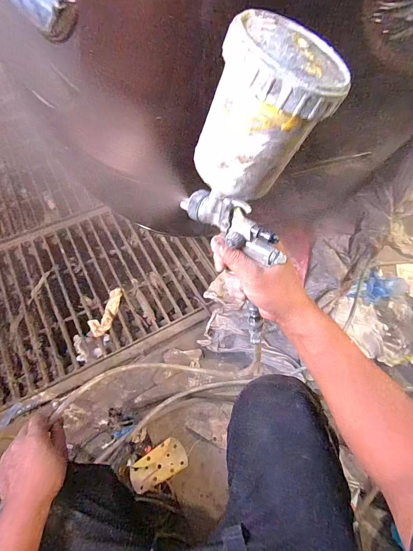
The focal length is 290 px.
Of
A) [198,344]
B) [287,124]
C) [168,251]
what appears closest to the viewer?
[287,124]

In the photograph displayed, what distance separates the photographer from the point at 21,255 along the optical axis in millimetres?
1024

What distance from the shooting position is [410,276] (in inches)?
42.37

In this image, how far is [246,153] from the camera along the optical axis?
0.246m

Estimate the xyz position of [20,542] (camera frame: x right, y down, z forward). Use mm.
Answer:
(-254, 364, 396)

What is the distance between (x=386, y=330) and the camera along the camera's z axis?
94.2 cm

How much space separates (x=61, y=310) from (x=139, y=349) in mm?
291

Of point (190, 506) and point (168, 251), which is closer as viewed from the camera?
point (190, 506)

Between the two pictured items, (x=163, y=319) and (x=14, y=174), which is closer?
(x=163, y=319)

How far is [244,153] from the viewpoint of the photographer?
246 millimetres

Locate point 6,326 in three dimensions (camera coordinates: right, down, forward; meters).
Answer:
(-0.618, 0.159, 0.898)

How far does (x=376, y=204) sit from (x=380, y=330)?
1.342 ft

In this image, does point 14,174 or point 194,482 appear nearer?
point 194,482

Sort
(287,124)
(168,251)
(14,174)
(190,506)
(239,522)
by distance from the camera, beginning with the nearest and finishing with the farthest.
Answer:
1. (287,124)
2. (239,522)
3. (190,506)
4. (168,251)
5. (14,174)

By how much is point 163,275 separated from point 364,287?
0.686 m

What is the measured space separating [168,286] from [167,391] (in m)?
0.329

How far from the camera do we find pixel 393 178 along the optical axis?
0.759 metres

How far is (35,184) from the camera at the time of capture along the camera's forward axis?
3.864 feet

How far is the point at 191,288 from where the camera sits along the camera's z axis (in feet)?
3.217

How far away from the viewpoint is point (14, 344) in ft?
2.878

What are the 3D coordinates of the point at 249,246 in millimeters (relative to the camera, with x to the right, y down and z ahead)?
(52, -35, 347)

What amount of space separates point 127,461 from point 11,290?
64.7cm

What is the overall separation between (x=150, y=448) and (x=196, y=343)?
308 mm
